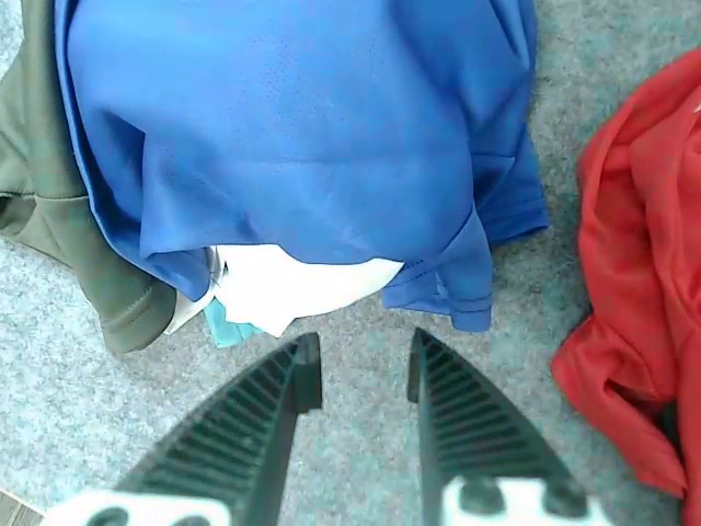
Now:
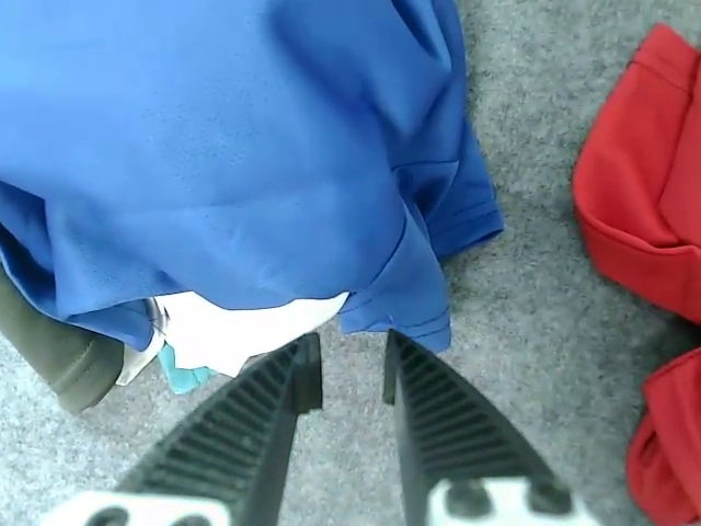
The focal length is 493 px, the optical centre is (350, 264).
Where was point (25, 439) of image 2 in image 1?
[65, 376]
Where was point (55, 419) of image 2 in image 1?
[97, 359]
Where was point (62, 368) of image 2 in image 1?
[122, 308]
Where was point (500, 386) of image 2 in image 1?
[524, 374]
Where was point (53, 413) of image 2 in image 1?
[95, 354]
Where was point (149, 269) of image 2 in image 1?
[234, 217]
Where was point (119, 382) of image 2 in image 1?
[166, 331]
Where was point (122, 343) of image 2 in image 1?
[175, 292]
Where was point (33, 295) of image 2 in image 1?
[110, 233]
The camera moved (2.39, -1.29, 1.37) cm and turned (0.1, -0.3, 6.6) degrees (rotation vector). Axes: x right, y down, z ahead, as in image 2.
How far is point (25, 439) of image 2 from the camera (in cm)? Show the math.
In image 1: (65, 376)
Lens distortion: small
With the camera's turn undone = (65, 376) rotated by (-0.1, 0.3, -6.6) degrees = (83, 408)
Disparity in x = 83 - 25 = 58 px
Pixels from centre = 83 - 350 = -267 px
Depth = (focal length * move right - pixels from centre * move ahead) / disparity = (493 * 2.39 - (-267) * 1.37) / 58 = (1178.27 - (-365.79)) / 58 = 1544.06 / 58 = 26.6 cm
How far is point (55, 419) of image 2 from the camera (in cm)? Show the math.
In image 1: (97, 359)
Lens distortion: small
With the camera's turn undone = (97, 359) rotated by (-0.1, 0.3, -6.6) degrees = (113, 388)
Disparity in x = 113 - 55 = 58 px
Pixels from centre = 113 - 350 = -237 px
Depth = (focal length * move right - pixels from centre * move ahead) / disparity = (493 * 2.39 - (-237) * 1.37) / 58 = (1178.27 - (-324.69)) / 58 = 1502.96 / 58 = 25.9 cm
